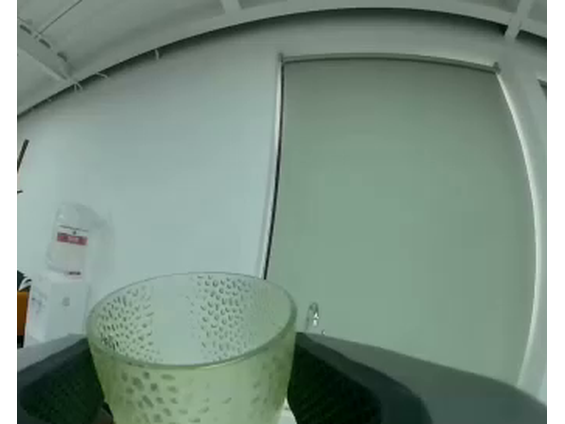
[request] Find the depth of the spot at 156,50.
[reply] 1.54 m
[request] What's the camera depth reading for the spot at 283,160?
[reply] 1.35 m
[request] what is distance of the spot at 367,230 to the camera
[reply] 1.22 m
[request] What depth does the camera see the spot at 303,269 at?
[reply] 1.20 m
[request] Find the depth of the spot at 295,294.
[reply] 1.17 m
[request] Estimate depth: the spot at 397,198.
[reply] 1.25 m
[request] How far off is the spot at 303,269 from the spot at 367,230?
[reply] 0.37 m
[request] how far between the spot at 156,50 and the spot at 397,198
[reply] 2.05 m
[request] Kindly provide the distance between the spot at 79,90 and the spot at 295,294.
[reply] 2.71 m
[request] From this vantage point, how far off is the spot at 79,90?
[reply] 1.65 m
